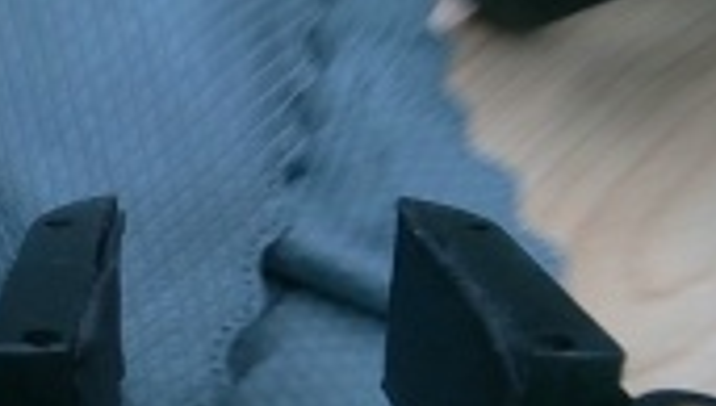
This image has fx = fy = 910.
Question: Depth estimate for the spot at 600,236, please.
A: 29.6 centimeters
B: 7.6 centimeters
C: 15.0 centimeters
D: 58.1 centimeters
Answer: C

Question: Depth to the spot at 646,64, please.
A: 9.3 centimeters
B: 16.8 centimeters
C: 5.1 centimeters
Answer: B

Question: Depth check: is the spot at 688,23 in front of the spot at 253,295 from the camera's point of view?
A: Yes
B: No
Answer: B

Question: Camera-to-spot at 709,148 range?
A: 16.1 centimeters
B: 33.8 centimeters
Answer: A

Question: In terms of depth, which comes first from the camera: the spot at 517,14 or the spot at 10,215?
A: the spot at 517,14
B: the spot at 10,215
Answer: B

